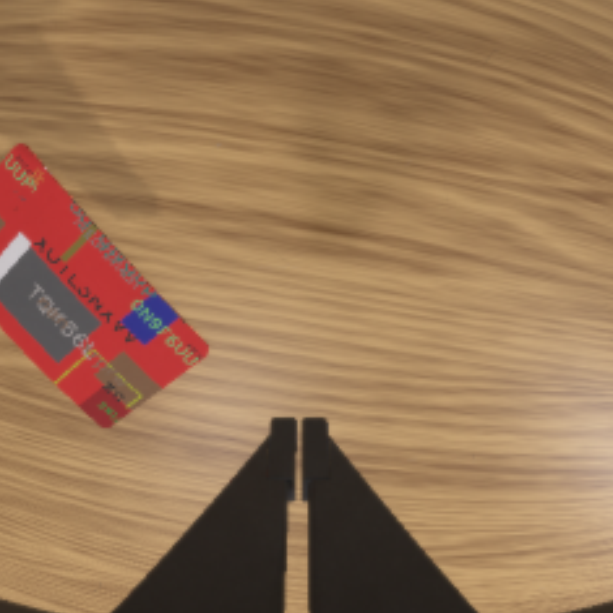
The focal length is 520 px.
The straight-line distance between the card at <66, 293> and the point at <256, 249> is 6 cm.
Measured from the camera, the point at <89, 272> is 15 cm away.
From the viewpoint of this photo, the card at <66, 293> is 15 cm away.
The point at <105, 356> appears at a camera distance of 16 cm.
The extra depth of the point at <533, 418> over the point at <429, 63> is 5 cm.
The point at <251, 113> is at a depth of 13 cm.
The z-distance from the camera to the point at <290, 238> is 14 cm.
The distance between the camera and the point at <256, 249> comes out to 14 cm.
